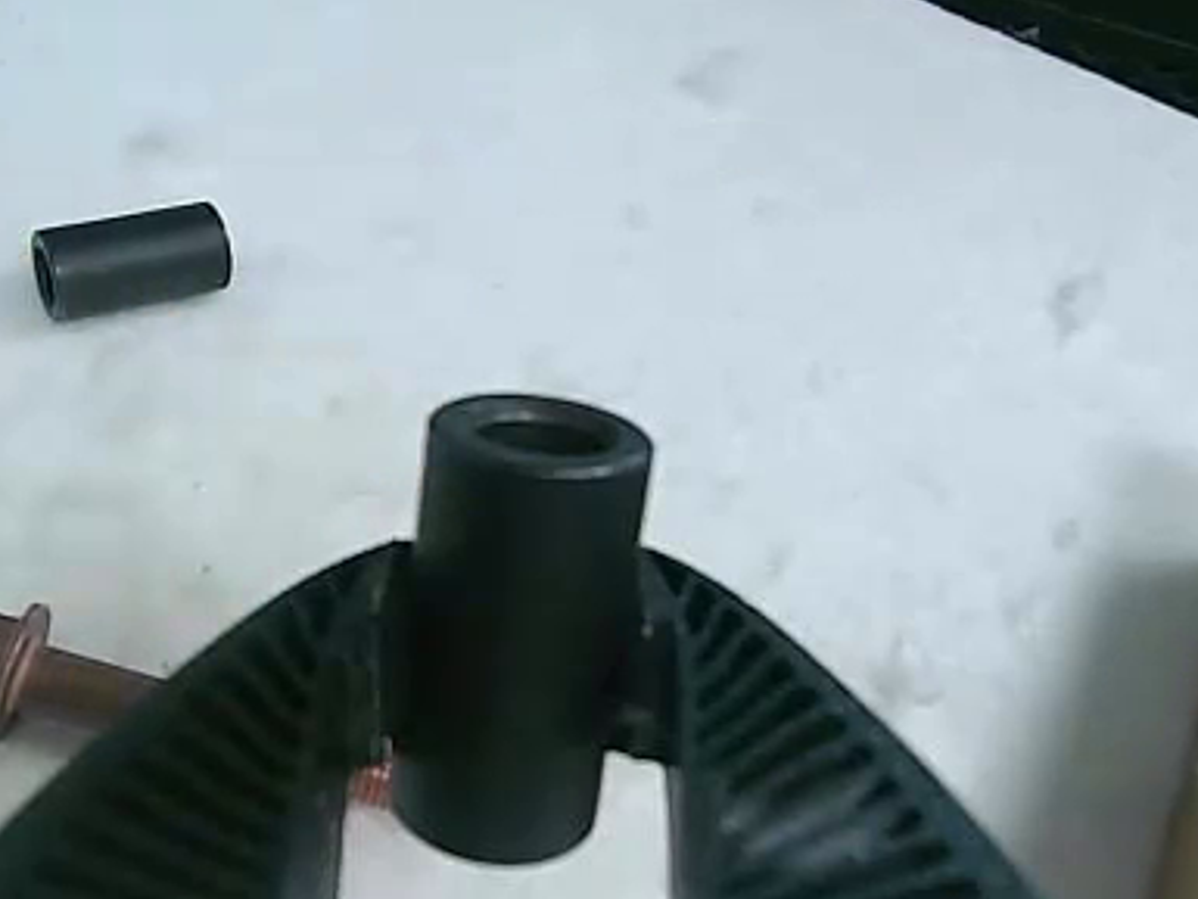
(1) Checking: how far is the loose black sleeve at x=129, y=262 from my camera right now?
Solution: 10 in
